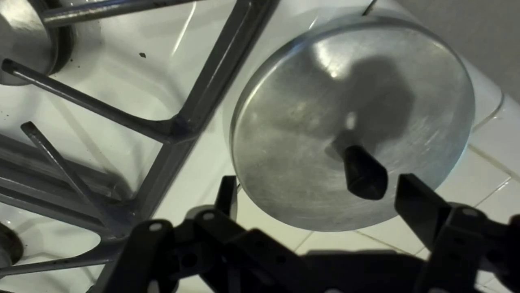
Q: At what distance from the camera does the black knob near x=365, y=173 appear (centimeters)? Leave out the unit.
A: 16.3
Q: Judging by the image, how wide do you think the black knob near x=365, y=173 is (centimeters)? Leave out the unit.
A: 2.2
